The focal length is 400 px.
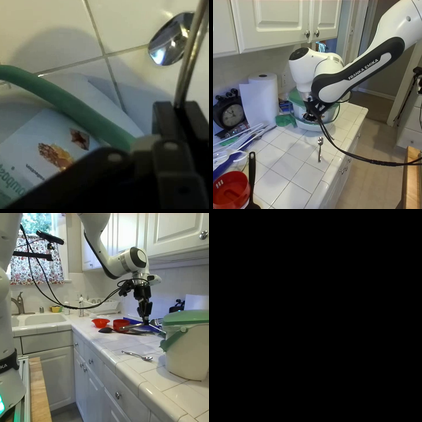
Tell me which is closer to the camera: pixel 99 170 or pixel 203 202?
pixel 203 202

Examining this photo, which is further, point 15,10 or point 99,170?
point 15,10

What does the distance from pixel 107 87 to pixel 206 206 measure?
277mm

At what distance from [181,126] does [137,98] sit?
0.679 ft

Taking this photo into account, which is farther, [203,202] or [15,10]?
[15,10]

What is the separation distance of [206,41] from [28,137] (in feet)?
0.522

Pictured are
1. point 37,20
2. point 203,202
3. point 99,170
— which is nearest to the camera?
point 203,202

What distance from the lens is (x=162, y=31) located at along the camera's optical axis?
12.24 inches

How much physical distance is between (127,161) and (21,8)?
0.279 meters

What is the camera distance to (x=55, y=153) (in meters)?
0.256

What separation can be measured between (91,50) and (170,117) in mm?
216

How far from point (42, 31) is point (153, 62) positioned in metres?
0.108

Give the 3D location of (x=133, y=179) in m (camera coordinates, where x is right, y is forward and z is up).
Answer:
(0.009, 0.123, -0.022)

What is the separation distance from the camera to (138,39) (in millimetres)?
337

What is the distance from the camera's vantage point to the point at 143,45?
1.106 feet

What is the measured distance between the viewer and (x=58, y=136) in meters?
0.268

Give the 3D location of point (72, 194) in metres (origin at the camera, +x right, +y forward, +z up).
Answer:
(-0.008, 0.105, -0.023)

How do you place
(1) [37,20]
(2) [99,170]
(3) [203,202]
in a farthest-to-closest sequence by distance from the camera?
(1) [37,20]
(2) [99,170]
(3) [203,202]

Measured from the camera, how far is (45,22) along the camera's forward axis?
0.364 m

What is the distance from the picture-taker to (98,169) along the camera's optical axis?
0.378ft

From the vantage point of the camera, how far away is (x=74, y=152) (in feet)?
0.878

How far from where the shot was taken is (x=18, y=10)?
1.209ft

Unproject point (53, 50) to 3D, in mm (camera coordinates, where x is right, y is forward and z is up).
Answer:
(-47, 373, 50)
